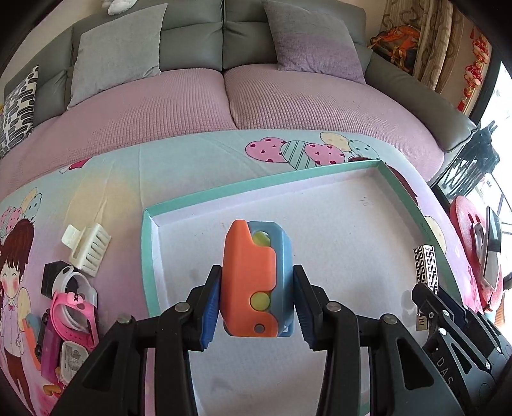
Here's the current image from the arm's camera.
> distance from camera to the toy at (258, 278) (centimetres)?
10.0
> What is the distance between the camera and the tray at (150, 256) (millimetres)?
144
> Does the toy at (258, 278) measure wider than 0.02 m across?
Yes.
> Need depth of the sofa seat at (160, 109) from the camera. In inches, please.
13.1
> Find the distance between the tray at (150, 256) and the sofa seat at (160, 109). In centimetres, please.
34.5
